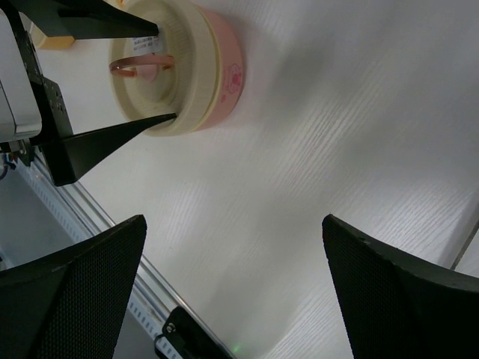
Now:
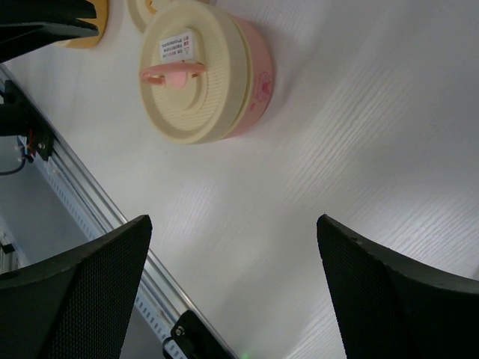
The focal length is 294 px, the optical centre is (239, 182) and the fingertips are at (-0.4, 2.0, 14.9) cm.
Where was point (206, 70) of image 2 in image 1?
[175, 62]
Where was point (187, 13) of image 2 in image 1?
[156, 4]
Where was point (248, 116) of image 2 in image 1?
[219, 107]
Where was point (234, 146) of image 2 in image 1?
[210, 139]
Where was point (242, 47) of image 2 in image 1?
[209, 38]
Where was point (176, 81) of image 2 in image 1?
[147, 73]
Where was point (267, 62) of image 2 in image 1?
[237, 54]
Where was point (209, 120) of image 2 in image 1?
[180, 112]
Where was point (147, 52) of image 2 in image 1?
[119, 45]
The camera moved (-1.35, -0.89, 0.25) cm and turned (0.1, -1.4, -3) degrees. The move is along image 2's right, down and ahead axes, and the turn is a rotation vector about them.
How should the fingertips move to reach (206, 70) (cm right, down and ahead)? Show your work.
In image 1: (175, 62)
Lens distortion: small
Corrected for the turn = (175, 62) rotated by (-0.1, 1.4, 3) degrees = (189, 60)
Shift in x = 189 − 206 = -17 px
Pixels from centre = 189 − 239 = -50 px
Depth = (focal length × move right − pixels from centre × move ahead) ÷ shift = (294 × (-1.35) − (-50) × 0.25) ÷ (-17) = (-396.9 − (-12.5)) ÷ (-17) = -384.4 ÷ (-17) = 22.6 cm
Right of the camera = (x − centre x) × depth ÷ focal length = (206 − 239) × 22.6 ÷ 294 = -2.5 cm
Down from the camera = (y − centre y) × depth ÷ focal length = (70 − 182) × 22.6 ÷ 294 = -8.6 cm
Offset = (right, down, depth) − fingertips = (-2.5, -8.6, 22.6) − (-0.4, 2.0, 14.9) = (-2.1, -10.6, 7.7) cm
Between the fingers? no
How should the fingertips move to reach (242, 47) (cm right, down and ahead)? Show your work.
In image 1: (209, 38)
Lens distortion: small
Corrected for the turn = (209, 38) rotated by (-0.1, 1.4, 3) degrees = (224, 38)
Shift in x = 224 − 242 = -18 px
Pixels from centre = 224 − 239 = -15 px
Depth = (focal length × move right − pixels from centre × move ahead) ÷ shift = (294 × (-1.35) − (-15) × 0.25) ÷ (-18) = (-396.9 − (-3.75)) ÷ (-18) = -393.15 ÷ (-18) = 21.8 cm
Right of the camera = (x − centre x) × depth ÷ focal length = (242 − 239) × 21.8 ÷ 294 = 0.2 cm
Down from the camera = (y − centre y) × depth ÷ focal length = (47 − 182) × 21.8 ÷ 294 = -10.0 cm
Offset = (right, down, depth) − fingertips = (0.2, -10.0, 21.8) − (-0.4, 2.0, 14.9) = (0.6, -12.0, 6.9) cm
Between the fingers? no
